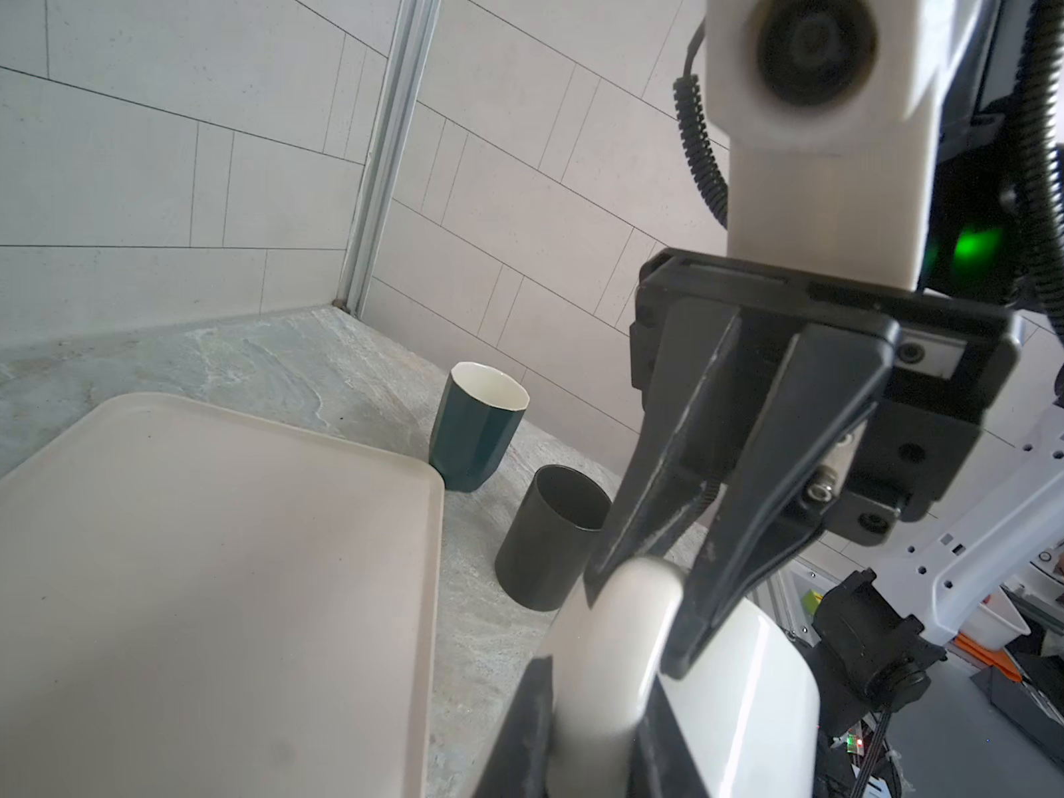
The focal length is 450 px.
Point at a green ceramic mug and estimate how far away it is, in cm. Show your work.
Position in the image: (482, 400)
Edge pixels: (435, 416), (510, 441)
Size in pixels = √((510 - 435)² + (441 - 416)²) = 79 px
Actual size ≈ 7.6 cm
Depth = focal length · actual size / size in pixels = 450 · 7.6 / 79 = 43.3 cm
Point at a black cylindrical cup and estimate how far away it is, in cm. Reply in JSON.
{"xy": [548, 541], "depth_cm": 37.4}
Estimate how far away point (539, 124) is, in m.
0.617
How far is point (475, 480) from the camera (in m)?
0.469
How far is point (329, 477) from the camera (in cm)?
40.4
